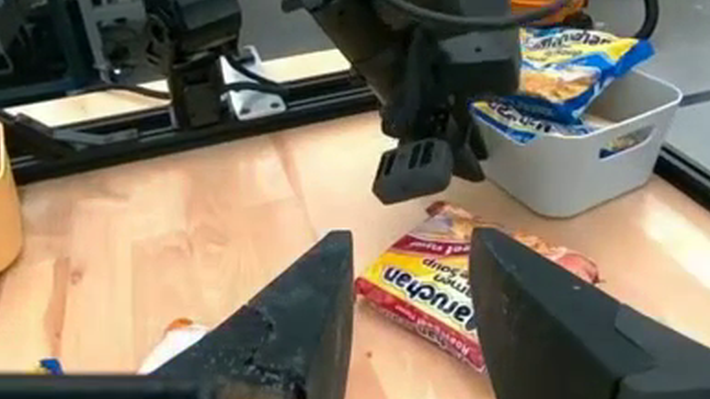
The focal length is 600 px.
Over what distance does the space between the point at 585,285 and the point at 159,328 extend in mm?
369

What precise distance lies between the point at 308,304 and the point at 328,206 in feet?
1.400

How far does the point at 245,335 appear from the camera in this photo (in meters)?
0.067

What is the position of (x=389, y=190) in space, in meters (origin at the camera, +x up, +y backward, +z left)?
(0.007, -0.403, -0.023)

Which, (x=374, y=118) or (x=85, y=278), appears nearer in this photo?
(x=85, y=278)

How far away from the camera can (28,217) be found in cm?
51.2

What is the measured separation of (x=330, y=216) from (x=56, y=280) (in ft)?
0.699

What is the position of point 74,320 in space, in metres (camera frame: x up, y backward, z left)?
(-0.083, -0.413, 0.193)

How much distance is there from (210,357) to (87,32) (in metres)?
2.725

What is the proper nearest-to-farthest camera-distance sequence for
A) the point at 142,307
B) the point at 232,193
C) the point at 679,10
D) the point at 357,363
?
the point at 357,363 → the point at 142,307 → the point at 232,193 → the point at 679,10

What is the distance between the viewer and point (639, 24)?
2.872m

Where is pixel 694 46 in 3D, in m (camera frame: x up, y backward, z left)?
(0.704, -2.678, -1.560)

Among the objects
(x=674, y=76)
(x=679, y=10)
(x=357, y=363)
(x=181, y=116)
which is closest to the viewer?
(x=357, y=363)

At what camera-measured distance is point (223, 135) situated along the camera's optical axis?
594 millimetres

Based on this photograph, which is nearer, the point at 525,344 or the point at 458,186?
the point at 525,344

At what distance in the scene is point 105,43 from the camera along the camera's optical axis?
8.541ft

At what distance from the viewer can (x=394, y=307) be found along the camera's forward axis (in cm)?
38.2

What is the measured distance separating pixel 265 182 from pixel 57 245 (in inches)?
6.95

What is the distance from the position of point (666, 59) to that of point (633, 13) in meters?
0.522

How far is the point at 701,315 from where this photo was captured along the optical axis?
15.32 inches

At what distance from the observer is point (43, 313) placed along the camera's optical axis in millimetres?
420

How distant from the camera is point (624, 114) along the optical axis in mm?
520

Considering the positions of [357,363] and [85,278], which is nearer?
[357,363]
